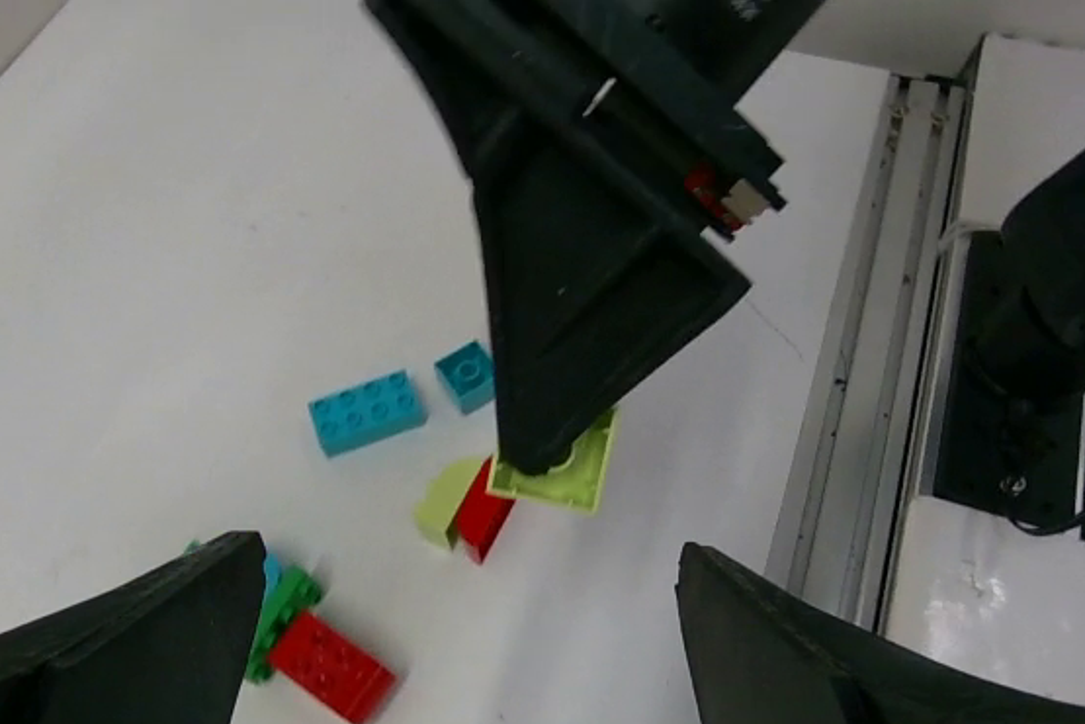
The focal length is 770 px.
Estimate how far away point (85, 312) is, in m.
0.53
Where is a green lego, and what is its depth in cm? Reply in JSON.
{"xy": [571, 486], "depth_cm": 22.0}
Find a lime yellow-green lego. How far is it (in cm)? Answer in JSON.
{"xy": [446, 492], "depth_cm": 42.1}
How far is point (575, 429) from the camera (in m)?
0.20
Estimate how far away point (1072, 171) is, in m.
0.35
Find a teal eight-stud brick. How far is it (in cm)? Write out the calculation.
Location: (376, 409)
Opposite edges: (315, 431), (416, 395)
Apparent size = √((416 - 315)² + (431 - 395)²) = 107 px
Actual size ≈ 6.4 cm
Distance from the camera = focal length × actual size / apparent size = 770 × 6.4 / 107 = 46.1 cm
